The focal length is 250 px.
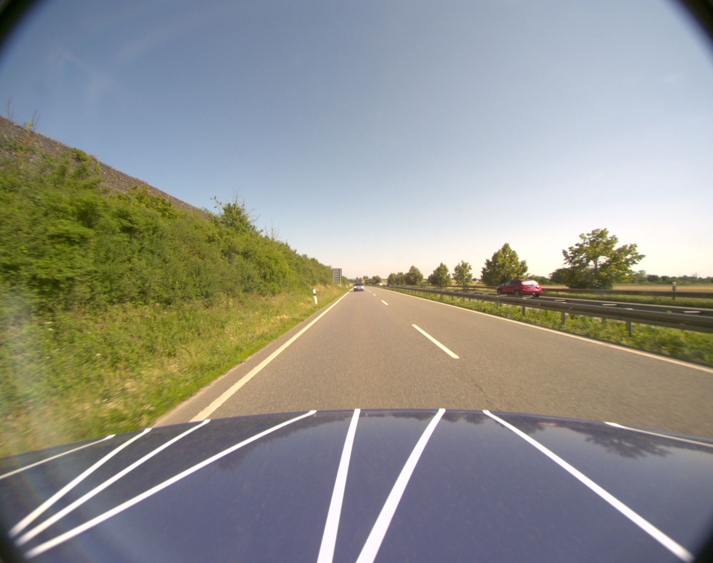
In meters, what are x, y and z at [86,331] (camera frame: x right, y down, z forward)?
(-6.33, 1.10, 5.85)

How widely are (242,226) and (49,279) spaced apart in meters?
15.9

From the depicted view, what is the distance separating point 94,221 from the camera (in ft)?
20.4

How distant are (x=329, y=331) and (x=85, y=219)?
7.02m

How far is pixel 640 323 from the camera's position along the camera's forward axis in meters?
5.76

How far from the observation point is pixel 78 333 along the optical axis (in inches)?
217

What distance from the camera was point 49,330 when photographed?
208 inches

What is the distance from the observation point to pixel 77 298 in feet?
18.4

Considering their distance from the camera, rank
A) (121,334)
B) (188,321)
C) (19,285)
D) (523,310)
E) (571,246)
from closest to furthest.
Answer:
(19,285)
(121,334)
(188,321)
(523,310)
(571,246)

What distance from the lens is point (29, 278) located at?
16.1 ft

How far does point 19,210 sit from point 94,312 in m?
2.53

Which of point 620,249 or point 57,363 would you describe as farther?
point 620,249

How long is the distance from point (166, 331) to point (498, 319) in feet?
37.7

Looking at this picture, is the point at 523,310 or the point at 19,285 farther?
the point at 523,310

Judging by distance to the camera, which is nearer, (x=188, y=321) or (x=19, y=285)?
(x=19, y=285)

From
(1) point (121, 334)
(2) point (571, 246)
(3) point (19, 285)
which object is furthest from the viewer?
(2) point (571, 246)

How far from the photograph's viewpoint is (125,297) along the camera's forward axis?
22.6 feet

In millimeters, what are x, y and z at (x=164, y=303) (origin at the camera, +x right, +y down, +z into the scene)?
(-6343, 619, 8190)

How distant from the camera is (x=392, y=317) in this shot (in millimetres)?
11240

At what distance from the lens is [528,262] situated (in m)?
36.6

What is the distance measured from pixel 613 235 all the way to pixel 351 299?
2406 centimetres

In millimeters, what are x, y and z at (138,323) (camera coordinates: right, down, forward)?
(-6276, 1115, 7166)

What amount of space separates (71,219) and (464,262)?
54.7 m
